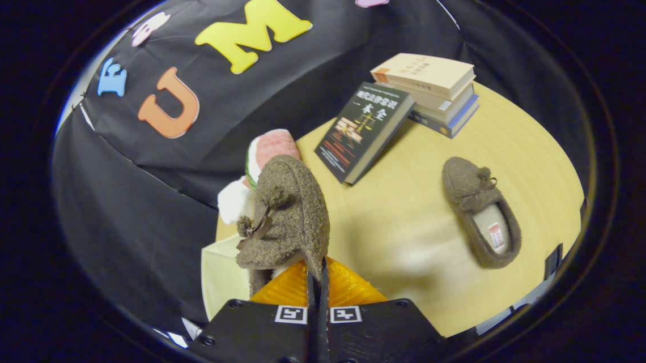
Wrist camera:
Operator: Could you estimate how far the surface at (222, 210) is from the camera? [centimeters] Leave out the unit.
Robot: 49.6
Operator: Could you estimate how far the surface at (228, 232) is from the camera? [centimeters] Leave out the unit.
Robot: 59.8
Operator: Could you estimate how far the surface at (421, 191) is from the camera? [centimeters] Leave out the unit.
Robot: 32.5
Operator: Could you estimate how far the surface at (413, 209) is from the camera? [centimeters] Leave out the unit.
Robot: 31.6
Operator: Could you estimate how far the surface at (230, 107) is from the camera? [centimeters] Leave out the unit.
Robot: 58.8
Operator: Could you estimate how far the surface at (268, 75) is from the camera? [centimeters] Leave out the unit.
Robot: 52.5
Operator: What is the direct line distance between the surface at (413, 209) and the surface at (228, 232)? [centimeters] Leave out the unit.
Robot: 61.9
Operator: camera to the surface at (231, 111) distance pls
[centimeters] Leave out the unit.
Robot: 59.8
